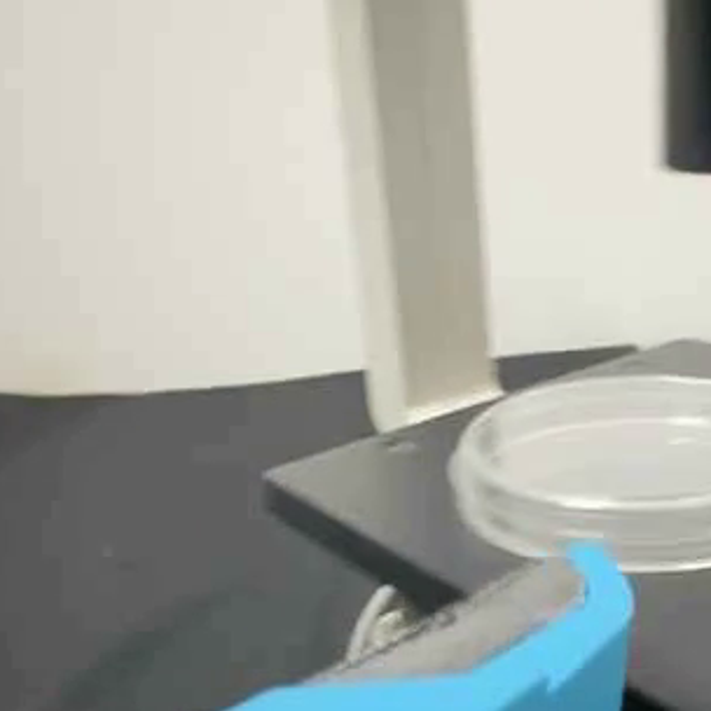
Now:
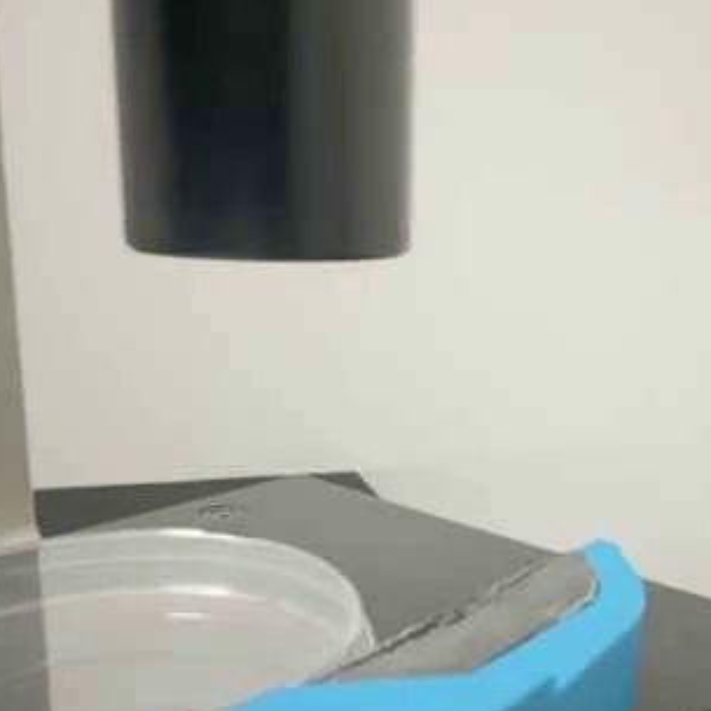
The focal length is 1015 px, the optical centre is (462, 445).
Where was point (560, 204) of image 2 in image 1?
out of view
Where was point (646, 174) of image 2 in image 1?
out of view
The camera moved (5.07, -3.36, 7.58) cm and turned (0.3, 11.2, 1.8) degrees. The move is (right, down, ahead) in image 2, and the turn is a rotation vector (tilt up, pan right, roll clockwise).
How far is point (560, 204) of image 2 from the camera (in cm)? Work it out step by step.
In image 1: out of view, so can't triangulate
Depth by eye ≈ 40.4 cm
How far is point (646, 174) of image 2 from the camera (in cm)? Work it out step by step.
In image 1: out of view, so can't triangulate
Depth by eye ≈ 37.7 cm
